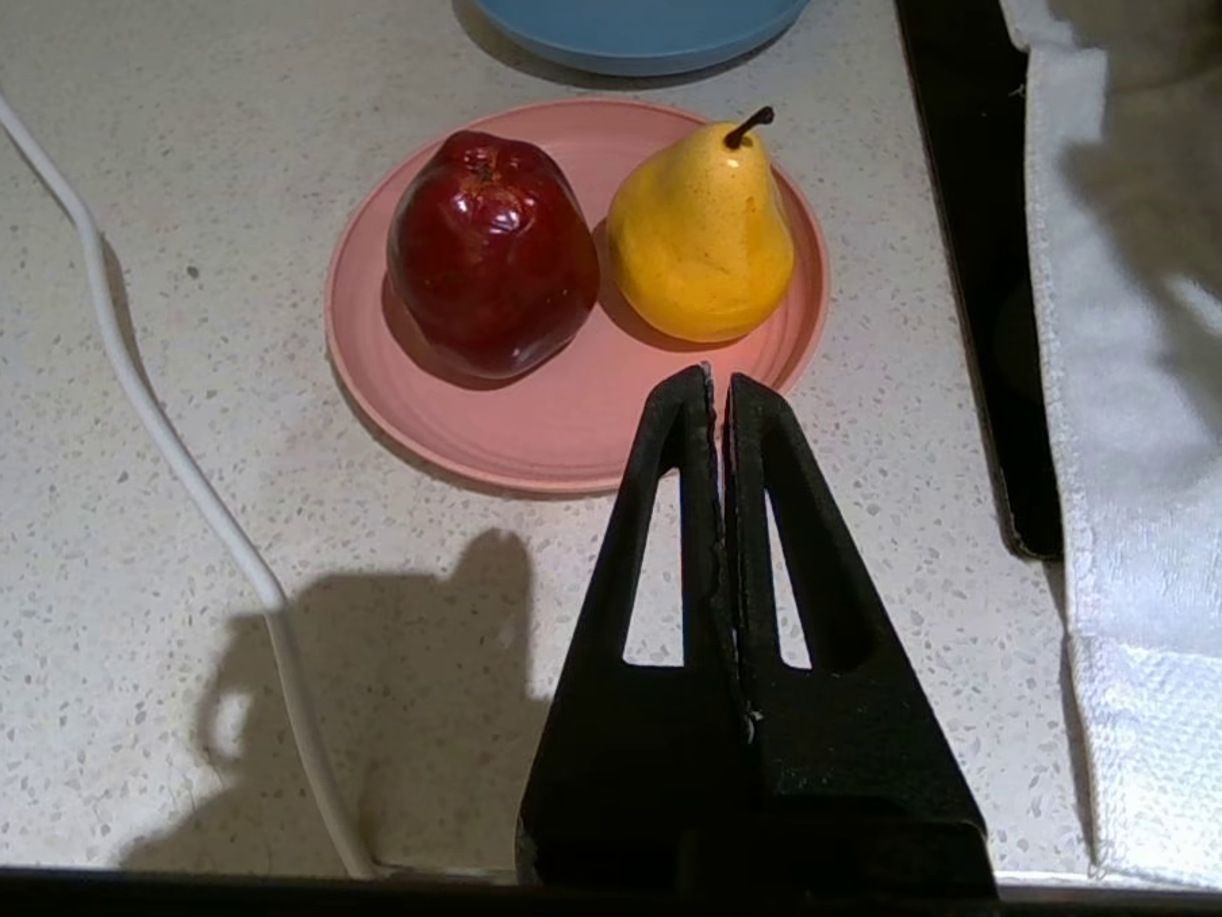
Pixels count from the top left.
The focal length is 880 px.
Query: how wide would u say the yellow pear is
Options: 5.0 in | 2.7 in
Result: 2.7 in
Query: Now determine: the round pink plate or the red apple, which is farther from the camera?
Options: the red apple | the round pink plate
Result: the round pink plate
Query: Tell me the distance from the viewpoint to the yellow pear.
Options: 23.1 in | 12.4 in
Result: 12.4 in
Query: What is the distance between the red apple and the round pink plate, measured point to point?
Options: 9.2 in | 5.3 in | 3.0 in
Result: 3.0 in
